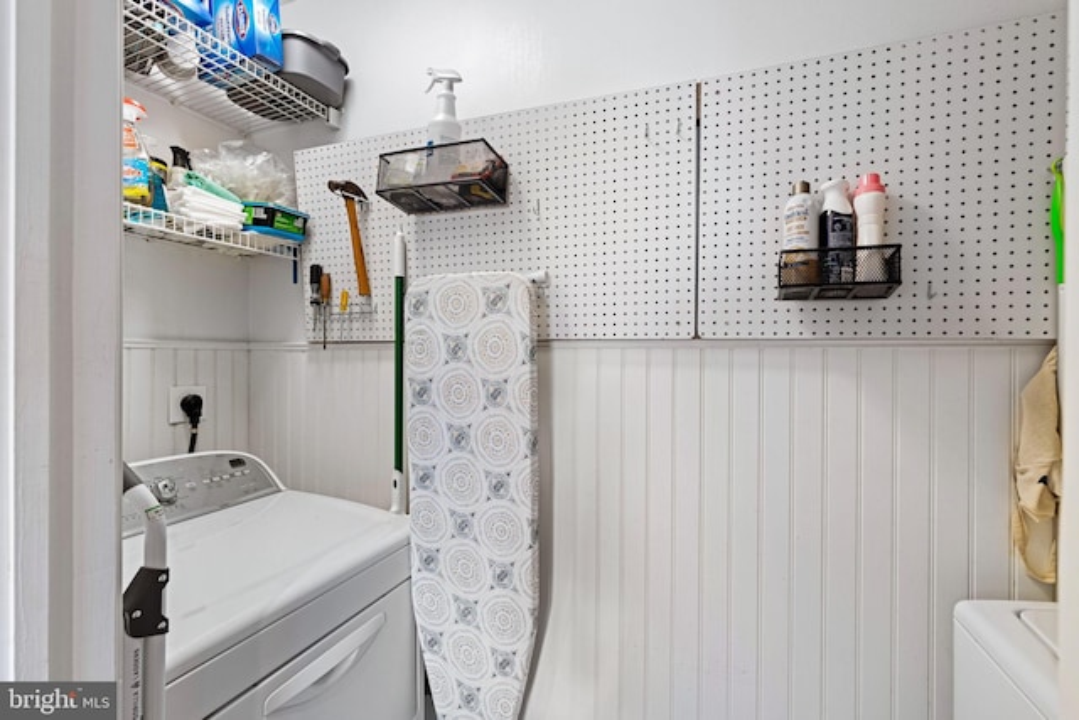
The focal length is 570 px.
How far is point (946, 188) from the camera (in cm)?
131.3
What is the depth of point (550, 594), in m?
1.64
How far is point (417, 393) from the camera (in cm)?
165.1
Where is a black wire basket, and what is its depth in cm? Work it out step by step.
Location: (840, 274)
Endpoints: (779, 277), (901, 268)
Apparent span = sqrt((901 - 779)**2 + (277 - 268)**2) = 122 px
Physical span ~ 27.0 cm
Depth = focal length * physical span / apparent span = 570 * 27.0 / 122 = 126.1 cm
